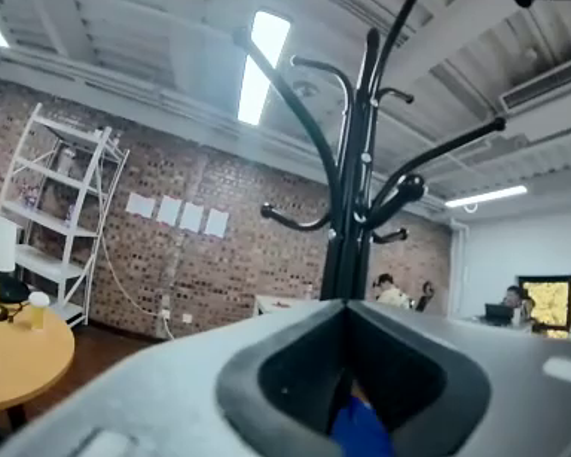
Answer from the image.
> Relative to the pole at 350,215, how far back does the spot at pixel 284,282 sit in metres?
2.40 metres
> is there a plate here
no
